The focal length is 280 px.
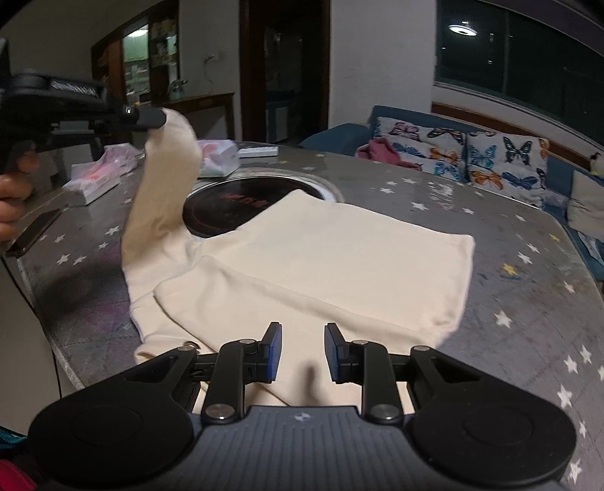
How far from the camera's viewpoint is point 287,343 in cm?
21.1

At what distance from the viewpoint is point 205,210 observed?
42.3 cm

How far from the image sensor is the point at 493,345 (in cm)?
20.5

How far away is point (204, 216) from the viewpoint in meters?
0.408

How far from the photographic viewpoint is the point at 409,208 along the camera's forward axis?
423 mm

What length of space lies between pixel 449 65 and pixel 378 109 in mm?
1087

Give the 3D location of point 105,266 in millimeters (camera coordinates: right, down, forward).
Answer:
(-252, 5, 299)

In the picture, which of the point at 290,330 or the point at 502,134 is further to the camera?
the point at 502,134

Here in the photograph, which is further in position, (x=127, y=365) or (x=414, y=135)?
(x=414, y=135)

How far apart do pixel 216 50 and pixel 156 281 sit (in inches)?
107.23

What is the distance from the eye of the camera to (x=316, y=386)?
0.180 metres

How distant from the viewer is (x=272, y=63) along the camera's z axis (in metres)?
3.208

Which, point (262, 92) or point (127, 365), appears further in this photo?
point (262, 92)

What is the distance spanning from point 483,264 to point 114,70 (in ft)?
15.386

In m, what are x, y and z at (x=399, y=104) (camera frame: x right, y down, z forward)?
(0.708, -1.147, 1.720)

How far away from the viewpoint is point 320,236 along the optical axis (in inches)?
13.42

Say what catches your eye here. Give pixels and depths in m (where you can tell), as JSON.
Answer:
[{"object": "cream sweatshirt", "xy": [325, 261], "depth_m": 0.300}, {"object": "phone", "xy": [34, 230]}, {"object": "round black cooktop", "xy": [234, 206], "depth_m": 0.434}, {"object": "grey star-patterned table", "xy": [491, 234], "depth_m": 0.367}, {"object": "sleeve", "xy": [162, 189]}]

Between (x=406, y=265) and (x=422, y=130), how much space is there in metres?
1.674
